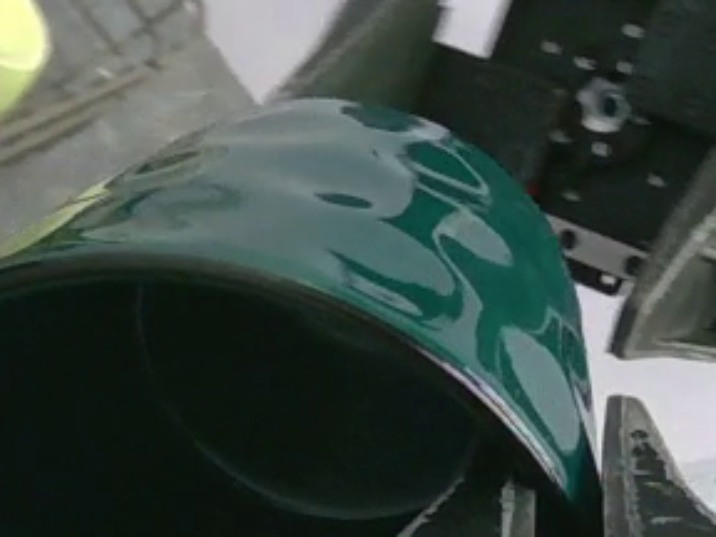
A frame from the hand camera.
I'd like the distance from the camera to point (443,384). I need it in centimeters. around 10.6 centimeters
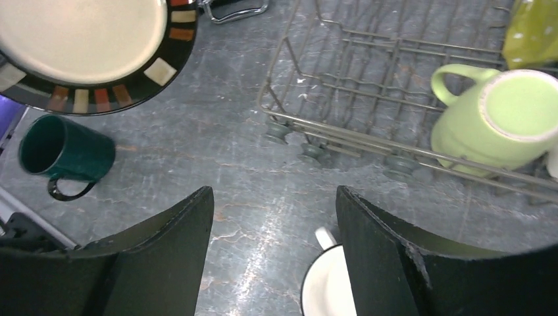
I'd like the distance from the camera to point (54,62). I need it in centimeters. around 26.9 centimeters
